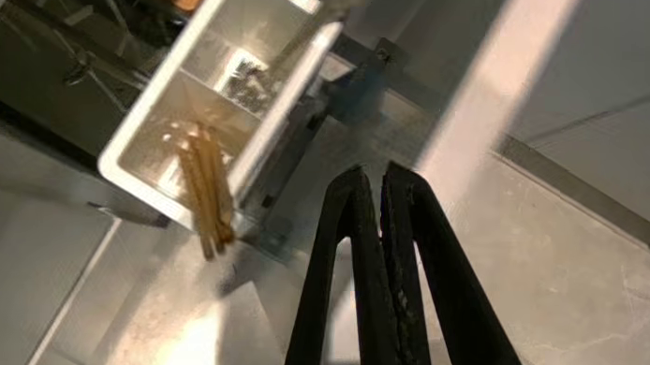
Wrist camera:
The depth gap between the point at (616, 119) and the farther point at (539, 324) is 268 millimeters.
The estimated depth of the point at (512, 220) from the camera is 1025 millimeters.
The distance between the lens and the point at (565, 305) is 1016 millimeters.
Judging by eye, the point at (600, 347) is 1007 millimeters from the camera.
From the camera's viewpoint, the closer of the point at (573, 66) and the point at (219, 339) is the point at (573, 66).
